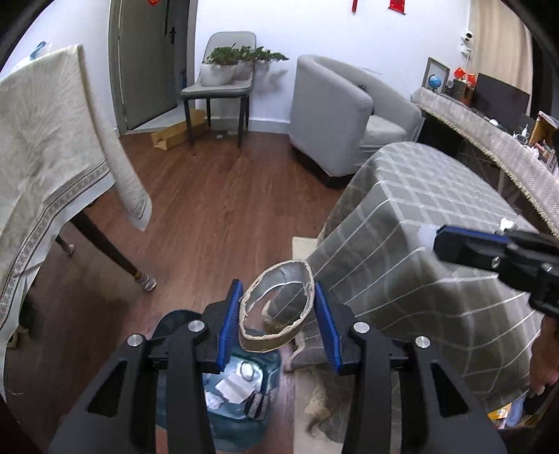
| the spot at pixel (138, 195)/the checked round table located at (436, 221) farther from lens | the spot at pixel (138, 195) |
| the trash bin located at (241, 384) depth estimate | 17 in |
| viewer distance to the spot at pixel (422, 255) | 6 in |
| the spot at pixel (399, 130) distance from viewpoint | 41 in |
| the spot at pixel (212, 68) depth | 36 in |
